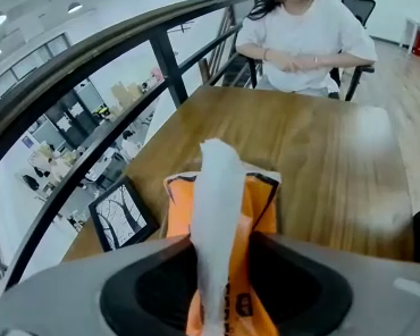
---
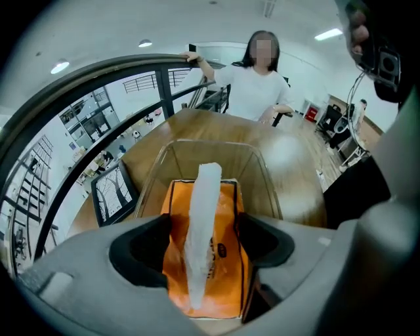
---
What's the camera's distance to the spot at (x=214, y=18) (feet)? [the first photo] 10.5 feet.
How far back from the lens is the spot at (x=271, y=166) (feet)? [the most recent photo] 0.8 feet.
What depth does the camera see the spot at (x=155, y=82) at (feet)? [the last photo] 14.3 feet.
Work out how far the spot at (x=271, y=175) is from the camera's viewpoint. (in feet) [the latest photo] 0.7 feet.
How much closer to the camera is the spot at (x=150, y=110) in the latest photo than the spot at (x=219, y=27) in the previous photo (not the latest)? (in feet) 9.5 feet.
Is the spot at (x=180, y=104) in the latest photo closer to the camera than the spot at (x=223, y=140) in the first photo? No.
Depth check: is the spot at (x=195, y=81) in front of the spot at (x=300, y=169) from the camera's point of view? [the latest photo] No.
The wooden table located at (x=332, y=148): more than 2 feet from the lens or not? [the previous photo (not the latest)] No.
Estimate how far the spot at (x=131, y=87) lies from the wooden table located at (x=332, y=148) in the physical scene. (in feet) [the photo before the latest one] 30.8 feet.
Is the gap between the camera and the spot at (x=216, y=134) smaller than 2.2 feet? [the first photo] Yes.
